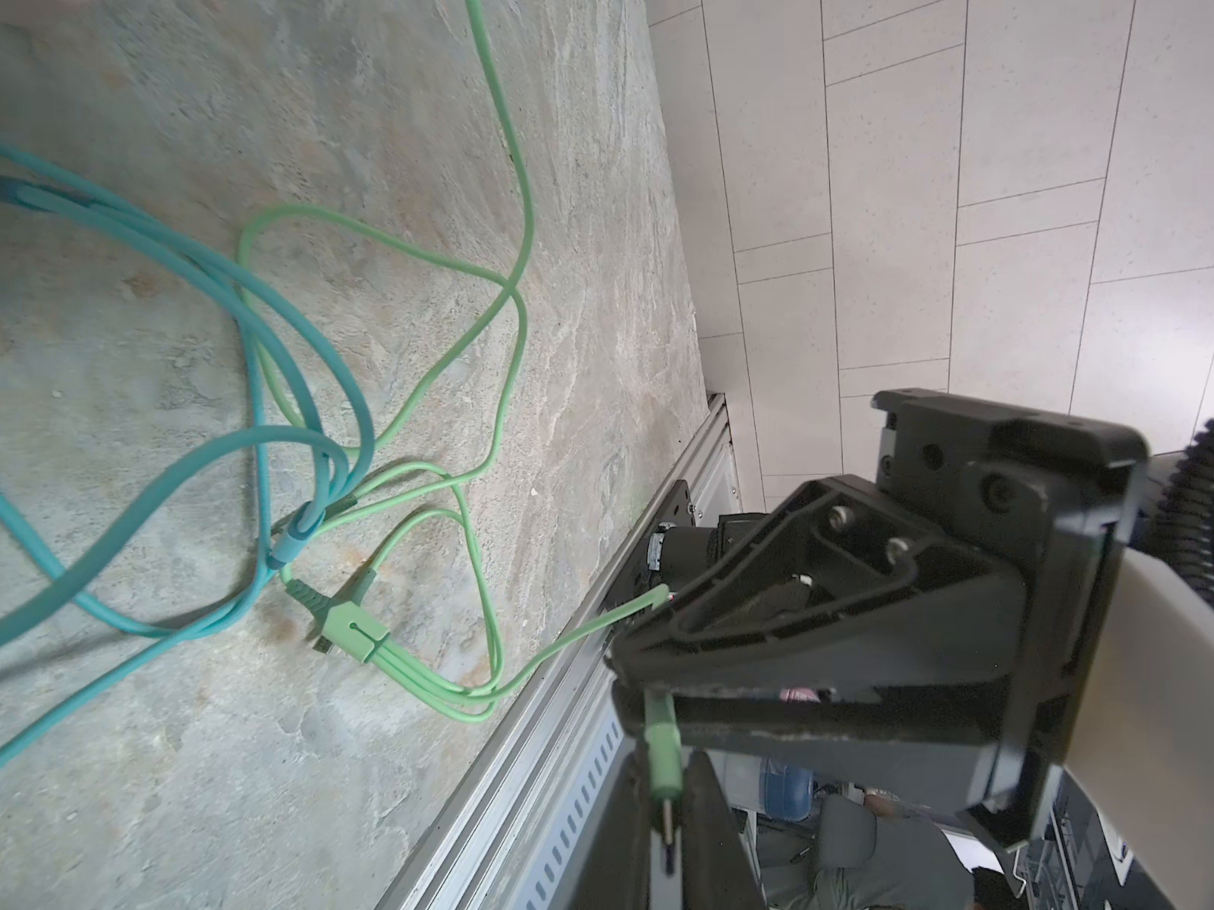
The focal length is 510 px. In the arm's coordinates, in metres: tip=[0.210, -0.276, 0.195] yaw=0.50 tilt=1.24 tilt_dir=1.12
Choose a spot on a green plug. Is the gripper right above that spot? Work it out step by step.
Green plug: pixel (663, 740)
Where the gripper would land: (157, 670)
Offset right in the image ≈ -0.007 m (measured in the arm's xy plane; from this camera angle, the point appears right of the landing spot)
Offset up in the image ≈ 0.006 m (measured in the arm's xy plane; from this camera angle, the point appears below the landing spot)
Image right, in the arm's axes = (cos(yaw), sin(yaw)) = (cos(0.50), sin(0.50)) = (0.878, 0.479)
Image up, in the arm's axes = (-sin(yaw), cos(yaw)) = (-0.479, 0.878)
Move = offset right * image right + offset up * image up = -0.007 * (0.878, 0.479) + 0.006 * (-0.479, 0.878) = (-0.009, 0.002) m
New position = tip + move = (0.210, -0.276) + (-0.009, 0.002) = (0.201, -0.274) m
Length of the move = sqrt((-0.009)^2 + 0.002^2) = 0.009 m
Lined up (within 0.02 m)? 0.009 < 0.02, so yes
